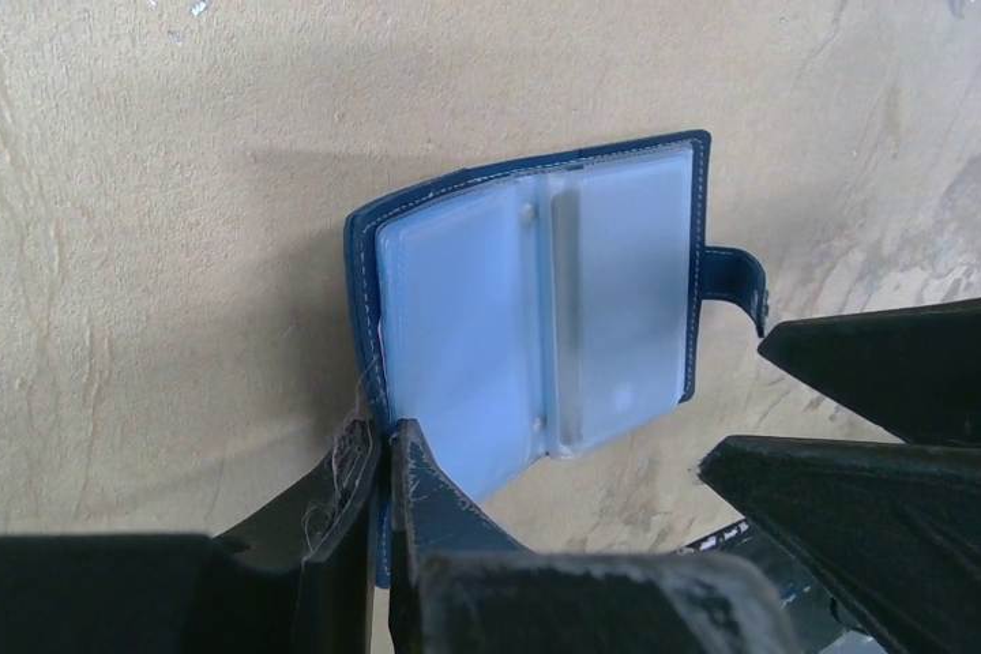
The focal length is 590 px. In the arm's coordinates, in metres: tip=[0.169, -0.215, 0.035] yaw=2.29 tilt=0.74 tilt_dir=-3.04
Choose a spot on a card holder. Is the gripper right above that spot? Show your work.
Card holder: at (534, 269)
Spot straight below the gripper: (349, 399)
Gap right in the image: about 0.056 m
Gap up in the image: about 0.036 m
Image right, in the arm's axes = (cos(yaw), sin(yaw)) = (cos(2.29), sin(2.29)) = (-0.659, 0.752)
Image up, in the arm's axes = (-sin(yaw), cos(yaw)) = (-0.752, -0.659)
Move = gap right * image right + gap up * image up = 0.056 * (-0.659, 0.752) + 0.036 * (-0.752, -0.659) = (-0.064, 0.018) m
Target = tip + move = (0.169, -0.215) + (-0.064, 0.018) = (0.105, -0.197) m
Length of the move = sqrt((-0.064)^2 + 0.018^2) = 0.066 m
Lined up (within 0.02 m)? 0.066 >= 0.02, so no
